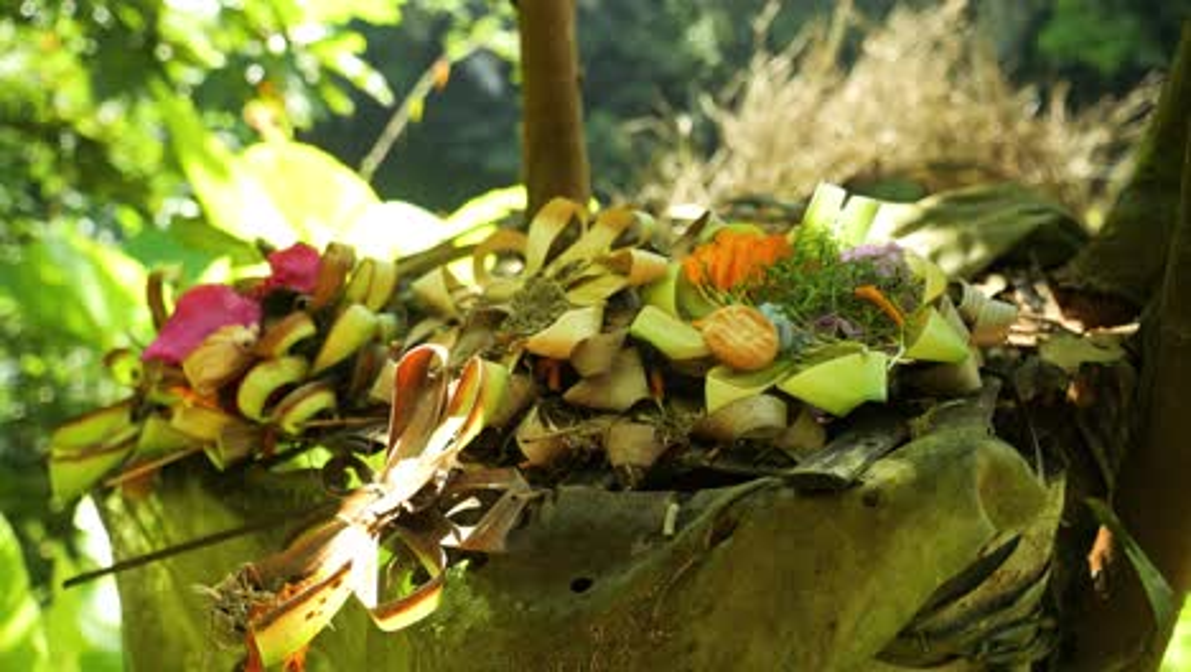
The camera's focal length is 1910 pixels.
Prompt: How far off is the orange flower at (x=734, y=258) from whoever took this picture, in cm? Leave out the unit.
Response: 76.3

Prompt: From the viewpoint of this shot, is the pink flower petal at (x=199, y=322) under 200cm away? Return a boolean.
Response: true

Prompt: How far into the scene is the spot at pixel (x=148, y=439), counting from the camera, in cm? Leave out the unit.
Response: 85.4

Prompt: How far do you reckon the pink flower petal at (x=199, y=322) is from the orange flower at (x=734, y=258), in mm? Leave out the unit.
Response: 256

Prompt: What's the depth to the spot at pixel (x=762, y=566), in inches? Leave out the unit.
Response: 24.9

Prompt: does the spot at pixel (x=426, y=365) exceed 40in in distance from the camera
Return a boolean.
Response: false

